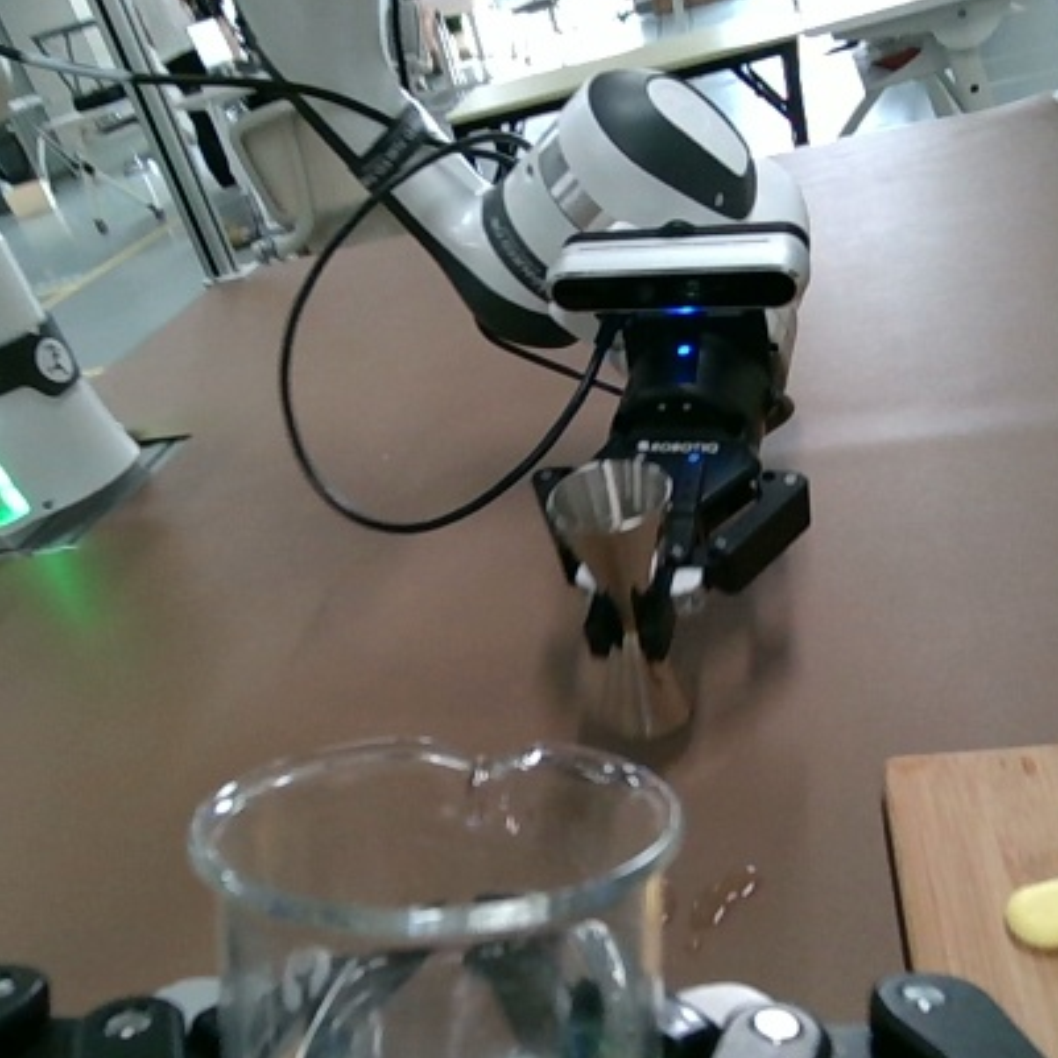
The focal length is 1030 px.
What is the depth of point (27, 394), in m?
0.834
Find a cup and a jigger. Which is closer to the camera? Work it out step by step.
Cup: pixel (444, 916), depth ≈ 12.3 cm
Jigger: pixel (608, 507), depth ≈ 42.1 cm
Depths: 12.3 < 42.1
Answer: cup
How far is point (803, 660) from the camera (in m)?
0.494
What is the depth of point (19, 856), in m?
0.518
